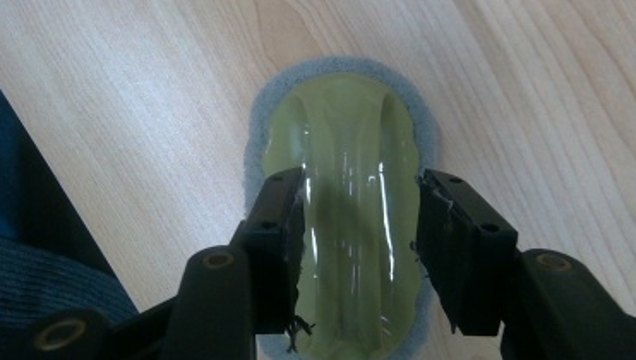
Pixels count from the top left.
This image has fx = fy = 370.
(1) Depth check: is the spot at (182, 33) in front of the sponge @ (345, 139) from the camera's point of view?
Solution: no
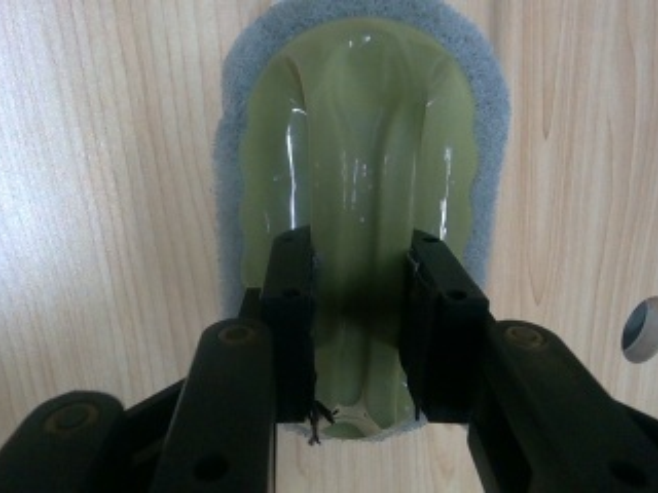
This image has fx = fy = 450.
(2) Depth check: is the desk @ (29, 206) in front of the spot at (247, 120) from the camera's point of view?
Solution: no
